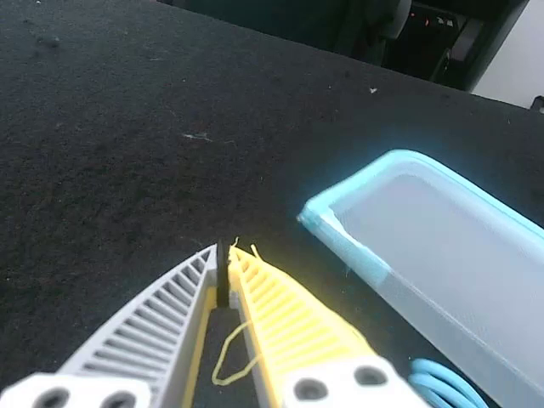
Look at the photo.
[request] Compare the depth of the spot at 211,83 and the spot at 58,255; which is closer to the camera? Tell me briefly.
[reply] Closer: the spot at 58,255
[request] Quick one: depth of the spot at 308,114? Tell me briefly.
[reply] Looks like 35.3 centimetres.
[request] Depth of the spot at 70,306 from the viewer? Answer in a sentence.
[reply] The spot at 70,306 sits about 20.8 centimetres away.
[request] Check whether the spot at 71,327 lies at a greater depth than the spot at 230,195.
[reply] No
